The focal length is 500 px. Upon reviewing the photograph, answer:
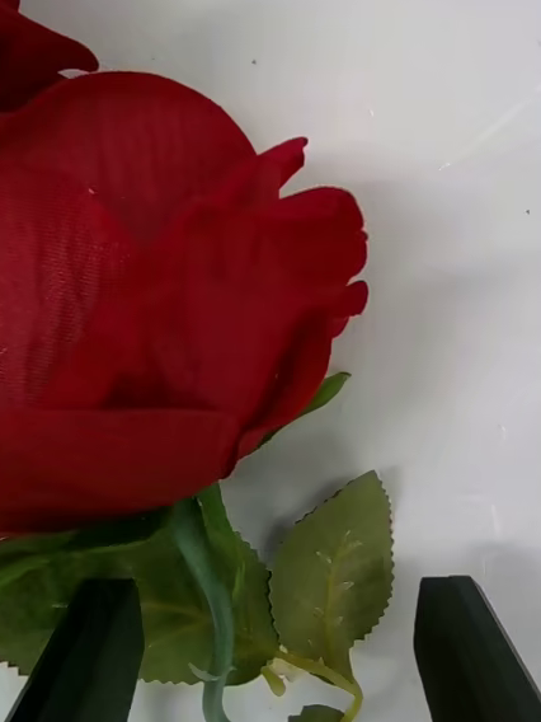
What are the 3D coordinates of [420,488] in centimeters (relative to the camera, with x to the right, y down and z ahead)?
(3.4, 2.9, 11.5)

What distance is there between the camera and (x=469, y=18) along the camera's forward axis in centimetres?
8.8

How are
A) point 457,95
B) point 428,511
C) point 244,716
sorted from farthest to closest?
point 244,716, point 428,511, point 457,95

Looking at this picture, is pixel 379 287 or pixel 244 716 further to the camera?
pixel 244 716

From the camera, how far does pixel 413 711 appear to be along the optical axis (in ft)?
0.436

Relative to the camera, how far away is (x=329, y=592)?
0.387 ft

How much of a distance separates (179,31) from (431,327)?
0.081m

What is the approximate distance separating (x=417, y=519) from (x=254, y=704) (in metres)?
0.078

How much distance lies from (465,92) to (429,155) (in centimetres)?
1.2

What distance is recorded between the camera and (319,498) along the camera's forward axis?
0.401ft

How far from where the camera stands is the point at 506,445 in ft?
0.354

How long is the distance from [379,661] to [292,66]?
0.468 ft

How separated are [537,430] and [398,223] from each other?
0.173 feet

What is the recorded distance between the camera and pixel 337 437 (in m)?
0.117

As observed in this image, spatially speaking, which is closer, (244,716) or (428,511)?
(428,511)

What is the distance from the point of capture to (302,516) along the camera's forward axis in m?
0.125

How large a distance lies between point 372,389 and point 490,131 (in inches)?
2.22

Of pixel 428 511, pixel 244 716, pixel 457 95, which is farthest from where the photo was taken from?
pixel 244 716

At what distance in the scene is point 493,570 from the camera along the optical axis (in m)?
0.117

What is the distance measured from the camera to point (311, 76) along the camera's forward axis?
97 millimetres

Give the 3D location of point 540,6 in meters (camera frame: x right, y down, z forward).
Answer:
(0.047, -0.062, 0.085)

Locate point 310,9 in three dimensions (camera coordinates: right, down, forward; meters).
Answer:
(0.008, -0.068, 0.093)

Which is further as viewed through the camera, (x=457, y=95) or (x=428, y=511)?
(x=428, y=511)
